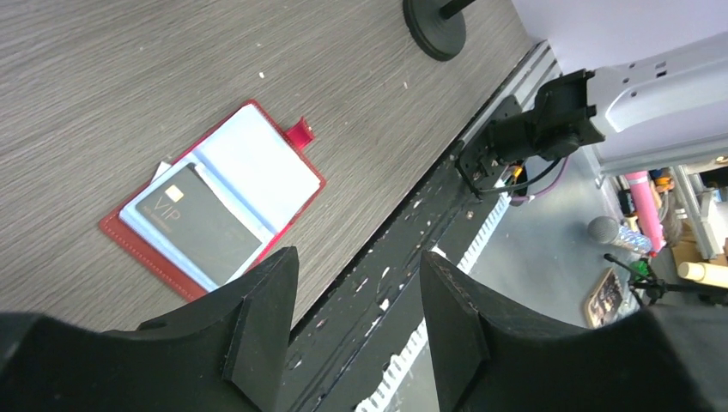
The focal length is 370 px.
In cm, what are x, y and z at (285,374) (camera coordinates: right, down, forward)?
(-6.7, 14.4, 31.8)

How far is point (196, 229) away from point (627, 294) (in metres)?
0.838

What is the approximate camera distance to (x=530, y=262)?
0.568 m

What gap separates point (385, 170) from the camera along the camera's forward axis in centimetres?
41.7

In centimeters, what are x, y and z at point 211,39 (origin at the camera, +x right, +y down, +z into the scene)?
(-13.1, -14.5, 31.6)

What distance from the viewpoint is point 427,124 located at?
0.470m

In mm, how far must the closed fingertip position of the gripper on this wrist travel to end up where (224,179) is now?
191

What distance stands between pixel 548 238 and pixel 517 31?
363 millimetres

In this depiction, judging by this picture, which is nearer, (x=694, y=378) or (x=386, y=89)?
(x=694, y=378)

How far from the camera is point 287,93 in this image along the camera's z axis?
35.4 centimetres

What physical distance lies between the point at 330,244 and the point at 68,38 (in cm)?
25.5

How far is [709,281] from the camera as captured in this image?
56.4cm

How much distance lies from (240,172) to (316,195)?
0.074m

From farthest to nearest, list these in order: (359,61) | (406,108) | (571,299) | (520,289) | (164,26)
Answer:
(571,299) → (520,289) → (406,108) → (359,61) → (164,26)

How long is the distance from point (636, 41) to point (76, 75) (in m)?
0.783

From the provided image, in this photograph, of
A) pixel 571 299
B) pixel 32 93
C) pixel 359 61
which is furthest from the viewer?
pixel 571 299

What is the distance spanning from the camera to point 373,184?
1.321 ft

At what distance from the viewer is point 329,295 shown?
0.356m

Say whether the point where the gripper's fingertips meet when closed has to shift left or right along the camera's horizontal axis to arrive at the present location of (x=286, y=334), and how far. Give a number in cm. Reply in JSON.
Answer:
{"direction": "left", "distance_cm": 2.3}

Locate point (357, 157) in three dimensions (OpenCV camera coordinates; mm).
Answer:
(-7, -53, 396)

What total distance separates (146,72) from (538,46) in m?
0.676

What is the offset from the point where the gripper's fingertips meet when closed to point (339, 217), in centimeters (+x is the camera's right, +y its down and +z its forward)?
(-2.1, -0.8, 22.3)

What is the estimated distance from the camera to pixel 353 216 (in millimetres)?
382

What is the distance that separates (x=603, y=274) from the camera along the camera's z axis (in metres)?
0.720

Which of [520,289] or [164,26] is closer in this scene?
[164,26]

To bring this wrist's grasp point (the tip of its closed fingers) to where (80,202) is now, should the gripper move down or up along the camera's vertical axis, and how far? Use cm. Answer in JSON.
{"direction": "up", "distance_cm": 2.1}
